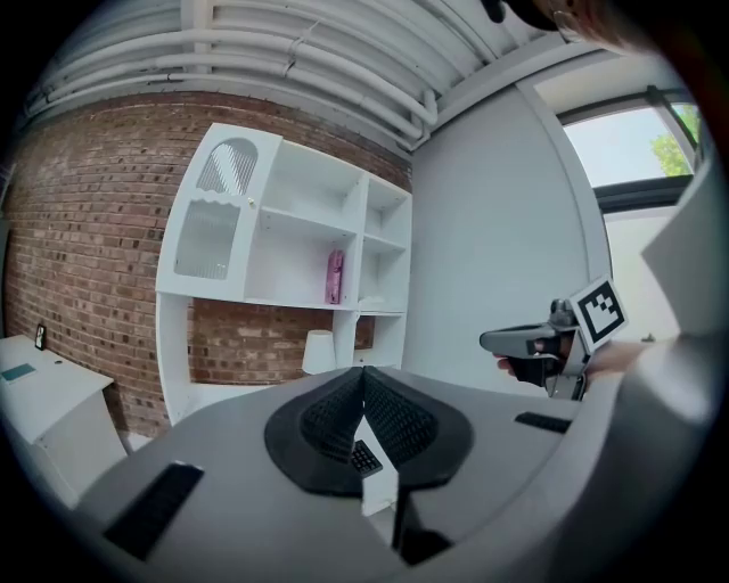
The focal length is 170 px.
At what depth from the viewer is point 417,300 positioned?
47.01 inches

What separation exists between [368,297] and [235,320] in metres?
0.676

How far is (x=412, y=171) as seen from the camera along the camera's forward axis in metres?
1.325

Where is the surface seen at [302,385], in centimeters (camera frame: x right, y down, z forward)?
(-3.4, 5.4, 8.5)

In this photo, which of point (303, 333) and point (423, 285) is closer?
point (303, 333)

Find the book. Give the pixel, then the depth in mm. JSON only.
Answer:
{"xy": [336, 278], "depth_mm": 738}

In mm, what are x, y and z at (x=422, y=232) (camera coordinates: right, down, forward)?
(434, -417, 1210)

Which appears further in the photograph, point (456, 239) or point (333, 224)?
point (456, 239)

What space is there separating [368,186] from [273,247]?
55.9 cm

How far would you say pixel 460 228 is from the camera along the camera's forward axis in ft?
3.106

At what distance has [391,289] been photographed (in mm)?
920

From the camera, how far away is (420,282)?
1184 mm

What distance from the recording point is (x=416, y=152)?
1.297m

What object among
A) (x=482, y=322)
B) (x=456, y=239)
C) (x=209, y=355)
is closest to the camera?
(x=209, y=355)

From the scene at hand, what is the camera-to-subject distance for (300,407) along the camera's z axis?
0.207 feet

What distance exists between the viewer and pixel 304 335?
872 mm

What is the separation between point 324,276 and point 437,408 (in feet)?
2.789

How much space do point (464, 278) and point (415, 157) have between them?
47.40 inches
